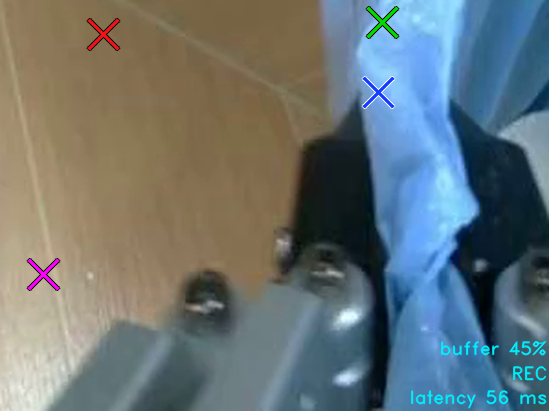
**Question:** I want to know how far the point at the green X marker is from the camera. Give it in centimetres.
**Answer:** 9.5

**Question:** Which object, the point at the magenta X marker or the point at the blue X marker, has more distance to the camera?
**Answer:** point at the magenta X marker

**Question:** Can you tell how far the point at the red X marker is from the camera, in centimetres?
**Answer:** 35.1

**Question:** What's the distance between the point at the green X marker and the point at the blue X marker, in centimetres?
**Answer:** 0.9

